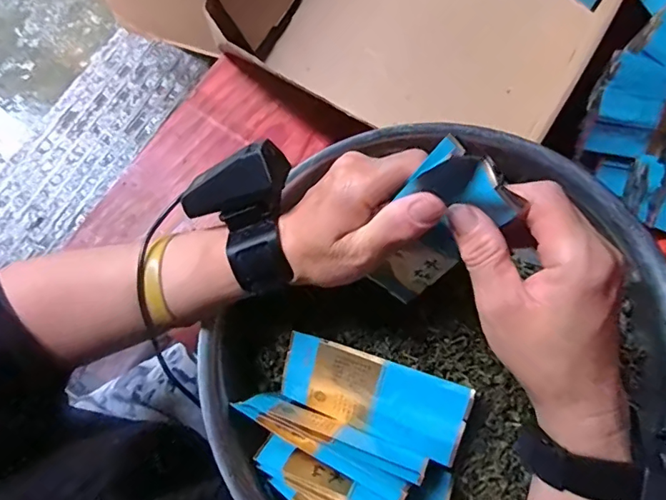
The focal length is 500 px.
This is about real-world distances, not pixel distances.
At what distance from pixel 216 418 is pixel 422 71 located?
1.303ft

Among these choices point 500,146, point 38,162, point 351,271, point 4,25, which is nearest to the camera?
point 351,271

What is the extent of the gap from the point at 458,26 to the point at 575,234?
402 mm

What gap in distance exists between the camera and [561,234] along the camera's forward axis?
235 mm

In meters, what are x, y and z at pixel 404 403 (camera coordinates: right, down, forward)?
(0.048, 0.104, 0.341)

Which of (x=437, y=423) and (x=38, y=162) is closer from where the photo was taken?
(x=437, y=423)

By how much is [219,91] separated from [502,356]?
15.35 inches

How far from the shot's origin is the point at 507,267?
252mm

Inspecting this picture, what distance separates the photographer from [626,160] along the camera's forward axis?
45.0cm

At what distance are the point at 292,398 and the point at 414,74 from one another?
35.1 centimetres

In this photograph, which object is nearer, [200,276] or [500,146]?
[200,276]

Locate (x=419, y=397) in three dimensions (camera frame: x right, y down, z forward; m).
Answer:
(0.058, 0.099, 0.339)

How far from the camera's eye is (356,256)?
280mm

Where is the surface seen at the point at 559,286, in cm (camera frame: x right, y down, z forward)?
(10.6, 1.7, 23.5)

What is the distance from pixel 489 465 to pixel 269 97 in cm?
38.2

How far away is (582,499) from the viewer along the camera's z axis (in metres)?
0.254

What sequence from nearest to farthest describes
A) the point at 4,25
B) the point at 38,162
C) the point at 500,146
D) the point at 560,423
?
the point at 560,423 < the point at 500,146 < the point at 38,162 < the point at 4,25

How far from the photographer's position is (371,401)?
34.8cm

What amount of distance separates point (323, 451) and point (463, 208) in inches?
7.25

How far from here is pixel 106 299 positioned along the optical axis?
335 millimetres

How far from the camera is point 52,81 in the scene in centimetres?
128.9

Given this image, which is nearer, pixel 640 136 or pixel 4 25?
pixel 640 136

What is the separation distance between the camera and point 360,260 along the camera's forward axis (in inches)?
11.04
